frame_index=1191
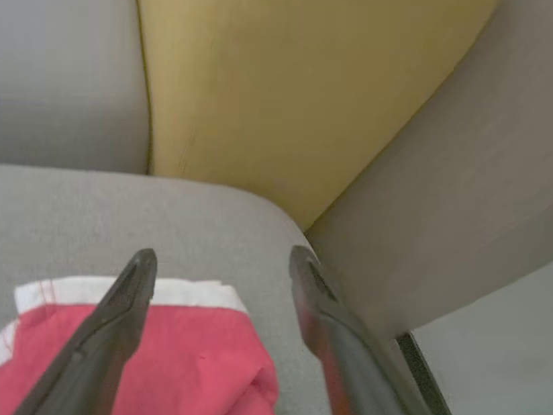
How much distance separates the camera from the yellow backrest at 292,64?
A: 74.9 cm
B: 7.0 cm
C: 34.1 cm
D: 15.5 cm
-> C
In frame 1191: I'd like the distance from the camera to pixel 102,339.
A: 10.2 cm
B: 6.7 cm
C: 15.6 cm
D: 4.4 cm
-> B
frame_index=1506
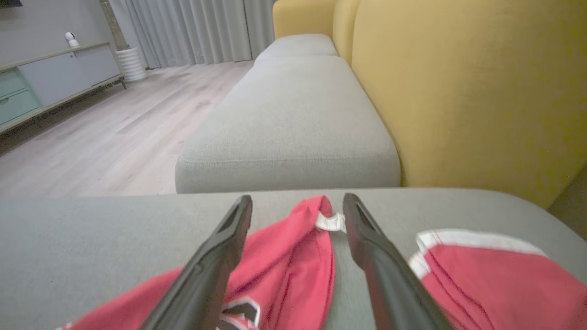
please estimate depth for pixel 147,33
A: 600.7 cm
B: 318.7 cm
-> B
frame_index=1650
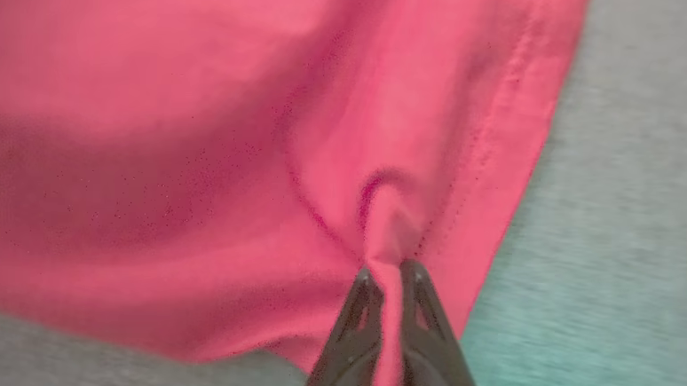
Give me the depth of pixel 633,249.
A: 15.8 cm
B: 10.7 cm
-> B
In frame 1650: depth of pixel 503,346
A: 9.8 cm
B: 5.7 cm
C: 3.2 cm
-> A
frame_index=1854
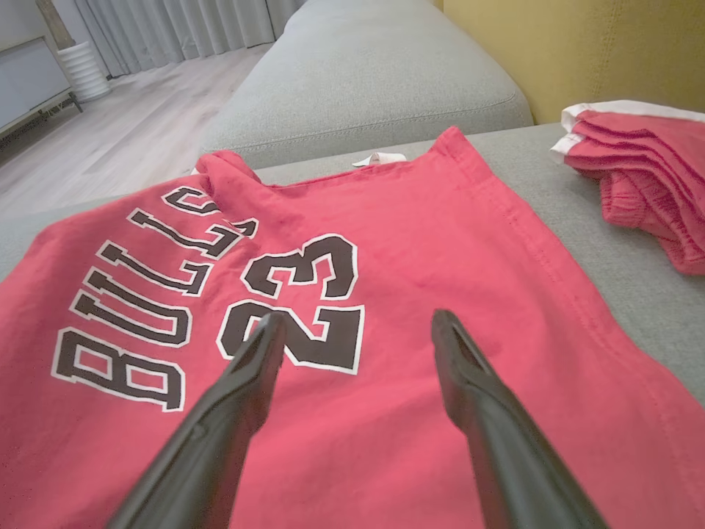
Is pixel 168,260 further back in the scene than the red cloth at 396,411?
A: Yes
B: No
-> A
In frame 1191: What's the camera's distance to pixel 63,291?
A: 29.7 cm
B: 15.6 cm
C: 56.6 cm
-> B
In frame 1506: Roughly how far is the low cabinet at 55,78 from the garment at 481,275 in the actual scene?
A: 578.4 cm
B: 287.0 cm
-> B
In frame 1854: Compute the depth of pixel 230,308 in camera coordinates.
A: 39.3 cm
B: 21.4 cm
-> B
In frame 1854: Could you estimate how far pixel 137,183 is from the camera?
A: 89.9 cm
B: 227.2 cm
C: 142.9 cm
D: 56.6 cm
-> C
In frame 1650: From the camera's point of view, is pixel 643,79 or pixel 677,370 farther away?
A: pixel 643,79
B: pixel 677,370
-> A
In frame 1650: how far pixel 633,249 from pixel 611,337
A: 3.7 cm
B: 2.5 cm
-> B
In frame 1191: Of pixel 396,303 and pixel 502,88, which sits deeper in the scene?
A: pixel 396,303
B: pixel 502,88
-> A
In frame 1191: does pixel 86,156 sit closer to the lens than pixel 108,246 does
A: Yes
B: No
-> B
